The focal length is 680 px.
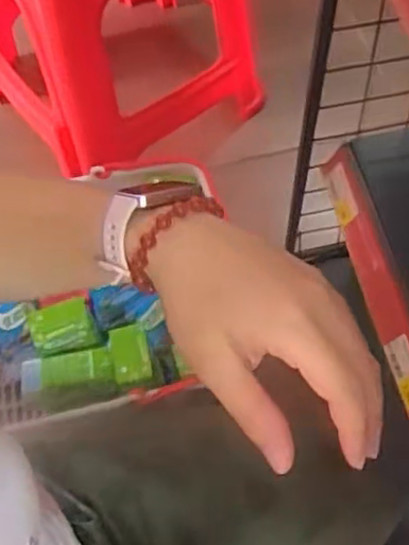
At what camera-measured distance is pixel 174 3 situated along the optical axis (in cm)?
134.1

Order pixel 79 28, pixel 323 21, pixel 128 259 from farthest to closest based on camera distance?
pixel 79 28, pixel 323 21, pixel 128 259

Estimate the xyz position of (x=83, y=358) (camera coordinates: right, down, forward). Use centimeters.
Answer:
(-14.3, 10.1, 86.3)

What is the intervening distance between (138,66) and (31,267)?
3.101ft

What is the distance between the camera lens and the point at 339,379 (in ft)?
0.95

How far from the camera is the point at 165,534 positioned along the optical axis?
0.59 meters

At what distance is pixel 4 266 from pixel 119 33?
3.423ft

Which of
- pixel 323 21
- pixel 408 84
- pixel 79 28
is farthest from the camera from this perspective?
pixel 79 28

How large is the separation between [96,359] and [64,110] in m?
0.40

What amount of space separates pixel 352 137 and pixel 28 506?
0.46 meters

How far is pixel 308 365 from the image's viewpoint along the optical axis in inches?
11.56

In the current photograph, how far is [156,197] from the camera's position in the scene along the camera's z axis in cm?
34.4

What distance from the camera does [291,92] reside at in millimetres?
1212

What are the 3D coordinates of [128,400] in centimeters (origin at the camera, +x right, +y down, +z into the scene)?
(-8.0, 13.7, 77.7)

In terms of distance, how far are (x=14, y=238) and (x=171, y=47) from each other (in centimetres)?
97.8

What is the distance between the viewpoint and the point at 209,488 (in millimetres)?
607

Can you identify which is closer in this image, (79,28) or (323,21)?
(323,21)

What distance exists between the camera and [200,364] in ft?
1.03

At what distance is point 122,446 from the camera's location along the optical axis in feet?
2.13

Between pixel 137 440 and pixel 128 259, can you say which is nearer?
pixel 128 259

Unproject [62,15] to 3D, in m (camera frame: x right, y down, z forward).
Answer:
(-0.184, -0.338, 0.884)

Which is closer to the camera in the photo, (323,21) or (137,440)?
(323,21)

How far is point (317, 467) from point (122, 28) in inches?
41.02
